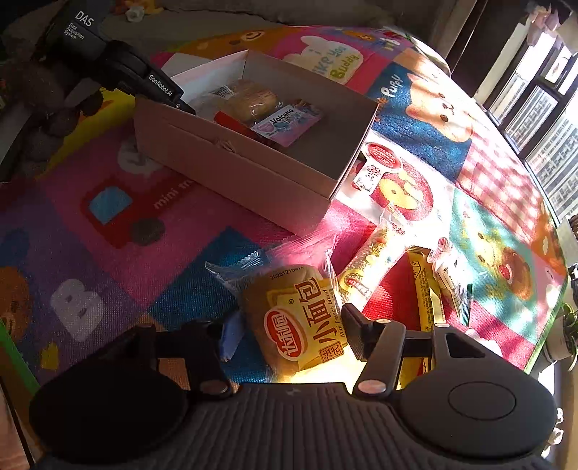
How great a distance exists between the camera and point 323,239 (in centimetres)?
23.5

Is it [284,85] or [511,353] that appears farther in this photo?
[284,85]

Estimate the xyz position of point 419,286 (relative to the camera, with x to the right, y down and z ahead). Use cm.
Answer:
(11.4, 3.9, 22.1)

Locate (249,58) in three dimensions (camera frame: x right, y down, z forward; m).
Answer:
(-0.060, -0.255, 0.304)

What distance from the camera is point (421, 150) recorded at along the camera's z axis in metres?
0.374

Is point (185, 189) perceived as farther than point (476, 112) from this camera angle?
No

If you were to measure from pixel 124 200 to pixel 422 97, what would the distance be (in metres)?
0.475

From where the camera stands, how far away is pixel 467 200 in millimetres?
353

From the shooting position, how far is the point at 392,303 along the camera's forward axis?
0.218m

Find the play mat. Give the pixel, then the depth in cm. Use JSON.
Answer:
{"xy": [108, 253], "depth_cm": 17.3}

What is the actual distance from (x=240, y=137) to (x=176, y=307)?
0.128 metres

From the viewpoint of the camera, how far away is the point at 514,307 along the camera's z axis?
25.8 centimetres

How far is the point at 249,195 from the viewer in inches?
8.56

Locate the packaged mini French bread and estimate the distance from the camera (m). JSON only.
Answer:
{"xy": [300, 318], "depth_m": 0.125}

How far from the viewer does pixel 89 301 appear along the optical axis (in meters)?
0.149

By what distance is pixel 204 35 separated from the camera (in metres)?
0.739

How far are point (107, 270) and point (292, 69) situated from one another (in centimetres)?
31.4

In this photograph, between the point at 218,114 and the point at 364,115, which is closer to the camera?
the point at 218,114

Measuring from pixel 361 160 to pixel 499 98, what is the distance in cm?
399.8
